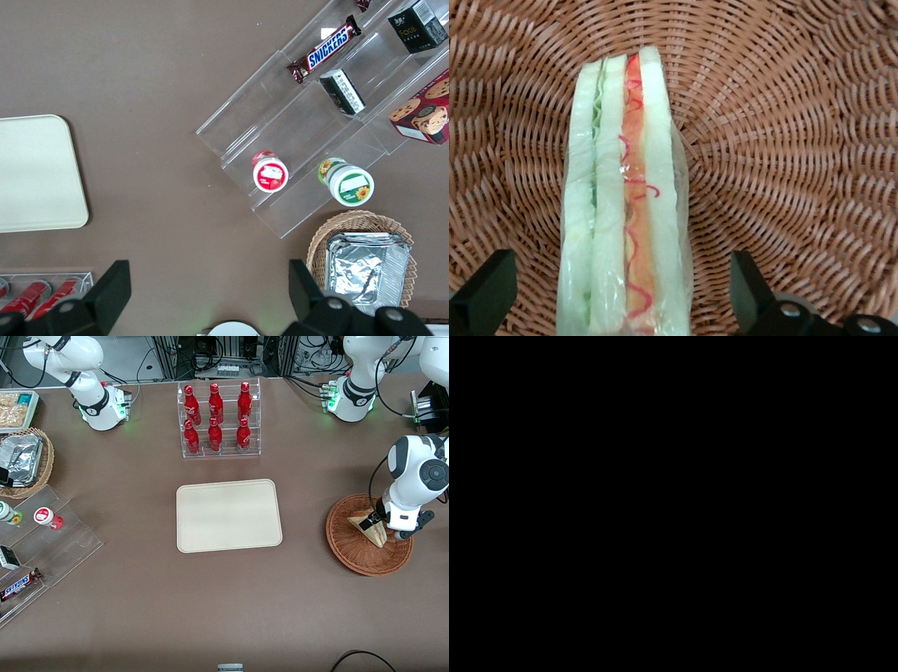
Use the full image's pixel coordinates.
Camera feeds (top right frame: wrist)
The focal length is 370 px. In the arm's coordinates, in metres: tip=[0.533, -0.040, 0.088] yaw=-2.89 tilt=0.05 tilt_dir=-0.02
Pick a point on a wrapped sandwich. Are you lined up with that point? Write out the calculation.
Wrapped sandwich: pixel (625, 209)
Going straight down, the gripper lands at: (625, 256)
Error right in the image ~ 0.002 m
Error up in the image ~ 0.026 m
Image right, in the arm's axes = (cos(yaw), sin(yaw)) = (cos(-2.89), sin(-2.89)) = (-0.969, -0.249)
Image up, in the arm's axes = (-sin(yaw), cos(yaw)) = (0.249, -0.969)
Move = error right * image right + error up * image up = 0.002 * (-0.969, -0.249) + 0.026 * (0.249, -0.969) = (0.005, -0.026) m
Target = tip + move = (0.533, -0.040) + (0.005, -0.026) = (0.538, -0.066) m
Length of the move = sqrt(0.005**2 + (-0.026)**2) = 0.026 m
Lined up (within 0.02 m)? 0.026 >= 0.02, so no
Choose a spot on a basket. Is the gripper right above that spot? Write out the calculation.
Basket: pixel (800, 98)
Going straight down, the gripper lands at: (625, 256)
Error right in the image ~ 0.099 m
Error up in the image ~ 0.067 m
Image right, in the arm's axes = (cos(yaw), sin(yaw)) = (cos(-2.89), sin(-2.89)) = (-0.969, -0.249)
Image up, in the arm's axes = (-sin(yaw), cos(yaw)) = (0.249, -0.969)
Move = error right * image right + error up * image up = 0.099 * (-0.969, -0.249) + 0.067 * (0.249, -0.969) = (-0.079, -0.090) m
Target = tip + move = (0.533, -0.040) + (-0.079, -0.090) = (0.454, -0.130) m
Length of the move = sqrt((-0.079)**2 + (-0.090)**2) = 0.120 m
Lined up (within 0.02 m)? 0.120 >= 0.02, so no
